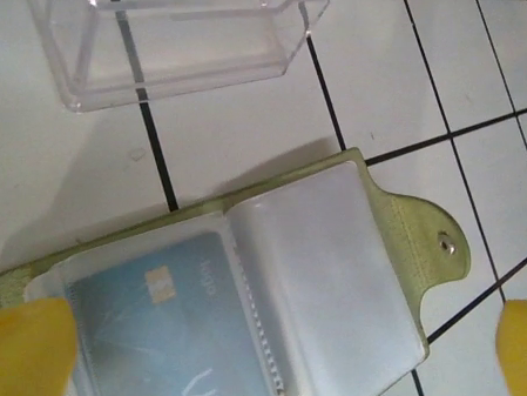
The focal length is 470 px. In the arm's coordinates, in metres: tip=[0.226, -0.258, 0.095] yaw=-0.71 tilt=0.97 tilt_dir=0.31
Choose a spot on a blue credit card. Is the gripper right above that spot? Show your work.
Blue credit card: pixel (170, 362)
Going straight down, the gripper lands at: (142, 315)
Offset right in the picture ≈ 0.011 m
Offset up in the picture ≈ -0.014 m
Picture right, in the arm's axes = (cos(yaw), sin(yaw)) = (cos(-0.71), sin(-0.71)) = (0.758, -0.652)
Picture up, in the arm's axes = (-sin(yaw), cos(yaw)) = (0.652, 0.758)
Move = offset right · picture right + offset up · picture up = 0.011 · (0.758, -0.652) + (-0.014) · (0.652, 0.758) = (-0.001, -0.018) m
New position = tip + move = (0.226, -0.258) + (-0.001, -0.018) = (0.225, -0.276) m
Distance to move = √((-0.001)² + (-0.018)²) = 0.018 m
Lined up (within 0.02 m)? 0.018 < 0.02, so yes
